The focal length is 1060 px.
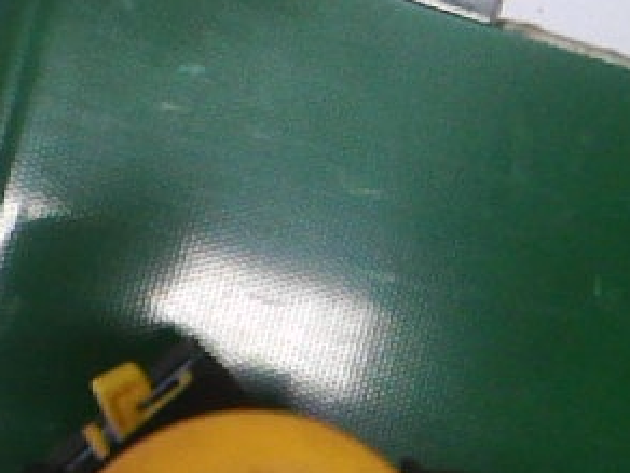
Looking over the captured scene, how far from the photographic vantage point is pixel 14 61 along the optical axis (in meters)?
0.165

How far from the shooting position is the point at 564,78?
0.180 m

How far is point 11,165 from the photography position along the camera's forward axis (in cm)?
16.4

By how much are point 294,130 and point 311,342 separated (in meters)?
0.034

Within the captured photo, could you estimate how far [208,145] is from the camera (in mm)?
169

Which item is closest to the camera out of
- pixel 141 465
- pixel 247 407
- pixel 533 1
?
pixel 141 465

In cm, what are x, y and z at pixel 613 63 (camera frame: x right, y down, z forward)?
(4.9, -2.8, 18.2)

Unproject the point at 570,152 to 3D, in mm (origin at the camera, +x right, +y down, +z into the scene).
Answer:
(42, -14, 180)

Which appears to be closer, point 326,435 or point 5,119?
point 326,435

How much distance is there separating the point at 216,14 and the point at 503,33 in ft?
0.155

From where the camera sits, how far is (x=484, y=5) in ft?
0.581

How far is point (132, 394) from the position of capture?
0.142 meters

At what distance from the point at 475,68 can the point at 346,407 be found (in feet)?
0.195

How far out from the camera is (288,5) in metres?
0.172

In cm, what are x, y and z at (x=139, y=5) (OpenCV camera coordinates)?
(-2.8, -3.6, 16.7)

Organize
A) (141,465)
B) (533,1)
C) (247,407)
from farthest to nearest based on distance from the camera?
1. (533,1)
2. (247,407)
3. (141,465)

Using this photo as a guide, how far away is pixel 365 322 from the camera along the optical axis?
173 millimetres

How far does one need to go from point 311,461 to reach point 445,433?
73mm

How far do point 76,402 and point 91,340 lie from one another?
0.010 metres

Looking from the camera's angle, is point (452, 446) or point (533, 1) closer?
point (452, 446)

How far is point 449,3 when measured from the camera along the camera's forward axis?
176 millimetres

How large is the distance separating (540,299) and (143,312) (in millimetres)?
66
